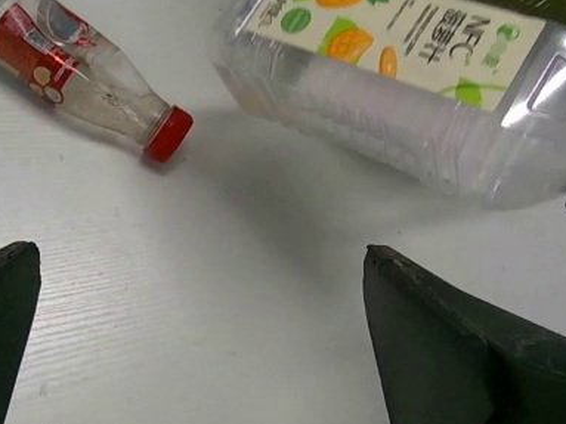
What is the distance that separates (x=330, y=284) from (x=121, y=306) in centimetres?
16.4

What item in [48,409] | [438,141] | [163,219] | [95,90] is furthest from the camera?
[163,219]

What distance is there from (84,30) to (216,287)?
7.81 inches

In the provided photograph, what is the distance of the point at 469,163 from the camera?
0.900 ft

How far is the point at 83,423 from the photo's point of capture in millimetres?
330

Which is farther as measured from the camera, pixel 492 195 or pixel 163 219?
pixel 163 219

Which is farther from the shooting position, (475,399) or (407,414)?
(407,414)

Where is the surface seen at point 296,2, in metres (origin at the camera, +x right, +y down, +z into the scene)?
(0.007, -0.116, 0.318)

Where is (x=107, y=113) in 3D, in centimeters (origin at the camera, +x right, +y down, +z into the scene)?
(-11.8, -6.6, 37.6)

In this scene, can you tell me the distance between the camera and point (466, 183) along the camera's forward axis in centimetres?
28.5

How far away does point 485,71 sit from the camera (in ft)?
0.881

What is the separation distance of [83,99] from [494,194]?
0.253 m

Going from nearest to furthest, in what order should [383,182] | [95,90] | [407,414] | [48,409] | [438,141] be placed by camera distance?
1. [407,414]
2. [438,141]
3. [48,409]
4. [95,90]
5. [383,182]

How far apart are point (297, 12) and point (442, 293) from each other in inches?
9.48

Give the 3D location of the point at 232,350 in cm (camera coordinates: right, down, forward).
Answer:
(-3.4, 9.3, 39.3)

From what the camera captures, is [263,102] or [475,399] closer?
[475,399]

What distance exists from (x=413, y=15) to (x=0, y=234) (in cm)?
26.8

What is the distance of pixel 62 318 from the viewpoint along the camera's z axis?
1.131ft

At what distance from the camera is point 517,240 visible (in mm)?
582

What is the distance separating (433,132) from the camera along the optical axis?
10.84 inches

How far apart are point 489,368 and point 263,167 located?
0.386m

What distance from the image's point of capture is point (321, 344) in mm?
429

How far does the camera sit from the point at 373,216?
0.500 metres
